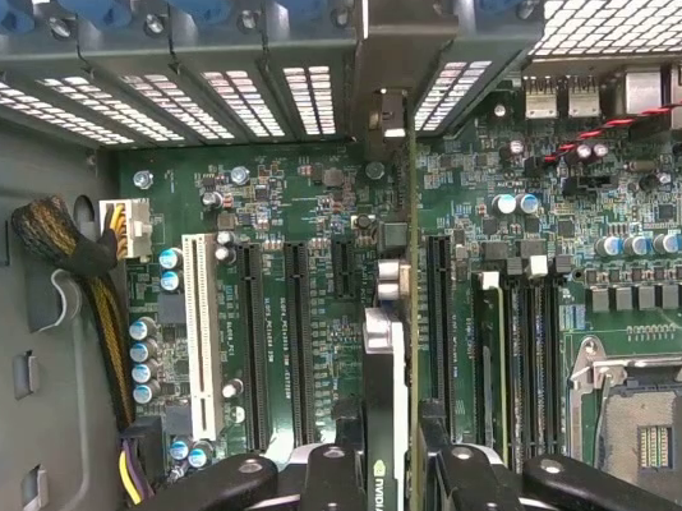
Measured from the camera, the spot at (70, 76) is 4.9 inches away.
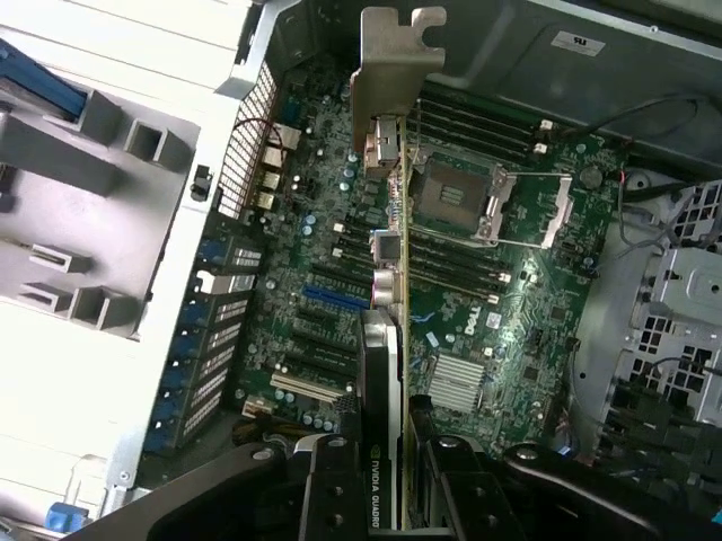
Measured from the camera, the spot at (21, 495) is 16.5 inches away.
